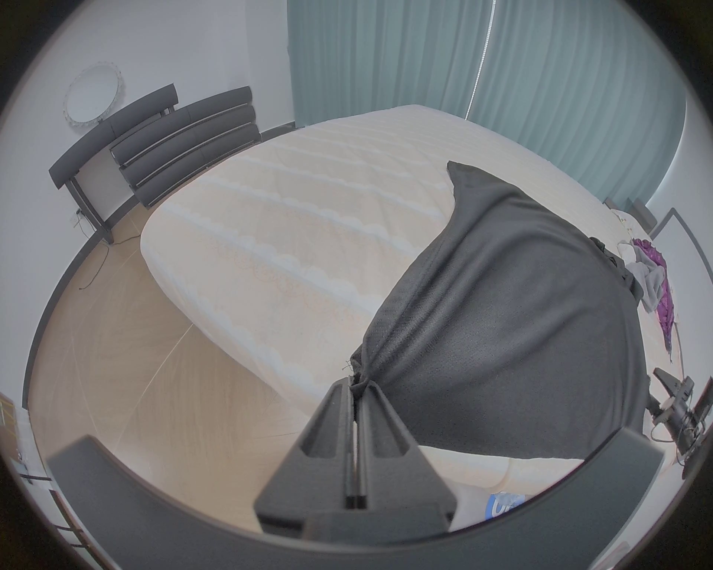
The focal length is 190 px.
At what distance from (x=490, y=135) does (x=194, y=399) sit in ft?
5.212

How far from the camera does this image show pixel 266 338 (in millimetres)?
139

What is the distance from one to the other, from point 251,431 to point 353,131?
2.714ft

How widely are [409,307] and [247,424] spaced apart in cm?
57.0

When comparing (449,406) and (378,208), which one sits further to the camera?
(378,208)

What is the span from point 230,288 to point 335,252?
0.338 feet

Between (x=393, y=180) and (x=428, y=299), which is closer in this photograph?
(x=428, y=299)

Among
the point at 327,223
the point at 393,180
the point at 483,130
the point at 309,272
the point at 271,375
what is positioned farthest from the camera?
the point at 483,130

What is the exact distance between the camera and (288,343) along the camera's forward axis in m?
0.137

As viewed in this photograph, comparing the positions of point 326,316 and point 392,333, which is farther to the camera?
point 326,316

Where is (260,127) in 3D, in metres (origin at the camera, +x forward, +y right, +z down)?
(1.411, -0.916, -1.516)

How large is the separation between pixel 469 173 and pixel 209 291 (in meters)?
0.401

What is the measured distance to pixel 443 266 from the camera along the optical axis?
0.149 meters

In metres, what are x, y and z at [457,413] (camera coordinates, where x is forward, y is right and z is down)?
(0.102, 0.066, 0.084)

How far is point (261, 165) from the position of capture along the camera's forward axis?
0.274 m

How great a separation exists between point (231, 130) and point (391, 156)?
1791 millimetres

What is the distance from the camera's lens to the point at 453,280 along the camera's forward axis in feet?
0.467

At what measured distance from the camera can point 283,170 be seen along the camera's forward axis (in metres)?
0.266

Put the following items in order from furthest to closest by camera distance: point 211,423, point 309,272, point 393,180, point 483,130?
point 483,130
point 211,423
point 393,180
point 309,272

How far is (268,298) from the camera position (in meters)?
0.152

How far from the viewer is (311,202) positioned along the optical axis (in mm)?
218

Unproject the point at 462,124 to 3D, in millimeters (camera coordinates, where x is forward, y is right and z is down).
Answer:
(679, 511, -769)

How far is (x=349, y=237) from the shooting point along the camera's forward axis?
7.42 inches
